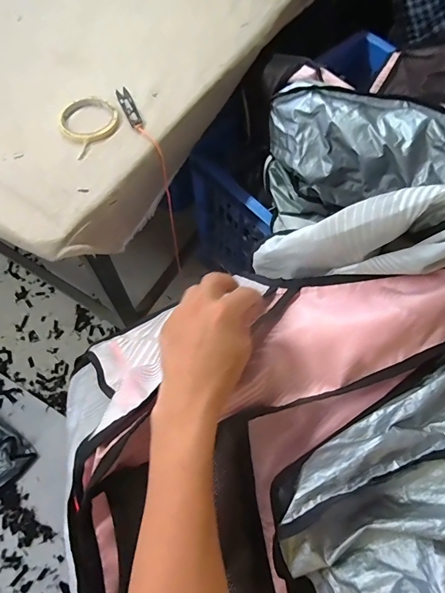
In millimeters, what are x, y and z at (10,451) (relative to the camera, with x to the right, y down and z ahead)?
(-564, 411, 1010)

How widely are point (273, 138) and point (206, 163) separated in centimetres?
20.1

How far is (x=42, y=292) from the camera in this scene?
1.274 metres

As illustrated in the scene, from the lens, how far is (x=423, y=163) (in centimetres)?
55.0

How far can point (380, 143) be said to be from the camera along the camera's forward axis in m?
0.543

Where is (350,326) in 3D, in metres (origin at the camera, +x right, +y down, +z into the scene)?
(0.134, 0.031, 0.397)

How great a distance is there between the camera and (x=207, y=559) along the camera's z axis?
0.288 metres

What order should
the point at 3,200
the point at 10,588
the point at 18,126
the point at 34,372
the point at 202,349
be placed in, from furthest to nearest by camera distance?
the point at 34,372, the point at 10,588, the point at 18,126, the point at 3,200, the point at 202,349

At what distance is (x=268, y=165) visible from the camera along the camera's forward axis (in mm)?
716

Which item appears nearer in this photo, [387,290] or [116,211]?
[387,290]

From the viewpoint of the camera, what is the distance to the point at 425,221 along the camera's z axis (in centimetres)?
39.4

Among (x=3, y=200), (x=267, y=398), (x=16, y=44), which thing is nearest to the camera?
(x=267, y=398)

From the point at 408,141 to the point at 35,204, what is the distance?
530mm

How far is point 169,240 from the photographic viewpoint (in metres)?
1.351

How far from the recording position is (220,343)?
33.4cm

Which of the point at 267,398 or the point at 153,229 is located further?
the point at 153,229

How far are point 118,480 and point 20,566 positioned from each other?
86.1 centimetres

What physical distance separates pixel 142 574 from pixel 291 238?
1.133 feet

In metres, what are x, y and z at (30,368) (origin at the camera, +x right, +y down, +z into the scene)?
(-0.590, 0.221, 1.170)

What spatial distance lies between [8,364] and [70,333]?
19.9 cm

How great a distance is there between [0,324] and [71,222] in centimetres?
88.8

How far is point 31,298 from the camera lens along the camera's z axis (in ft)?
4.153

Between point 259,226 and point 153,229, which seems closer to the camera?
point 259,226
